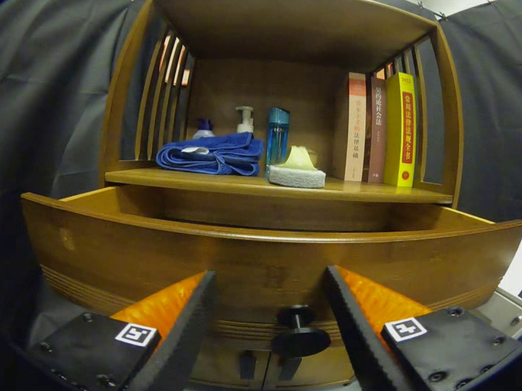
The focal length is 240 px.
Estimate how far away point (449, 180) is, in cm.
31.4
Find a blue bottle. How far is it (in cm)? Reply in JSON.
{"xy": [277, 121], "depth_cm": 58.3}
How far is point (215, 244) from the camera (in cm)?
14.4
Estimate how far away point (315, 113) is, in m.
0.65
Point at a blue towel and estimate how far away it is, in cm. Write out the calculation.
Pixel: (235, 150)
Opposite edges: (159, 150), (261, 154)
Size in pixels = √((261 − 159)² + (154 − 150)²) = 102 px
True size ≈ 19.1 cm
Depth = focal length × true size ÷ size in pixels = 240 × 19.1 ÷ 102 = 44.9 cm
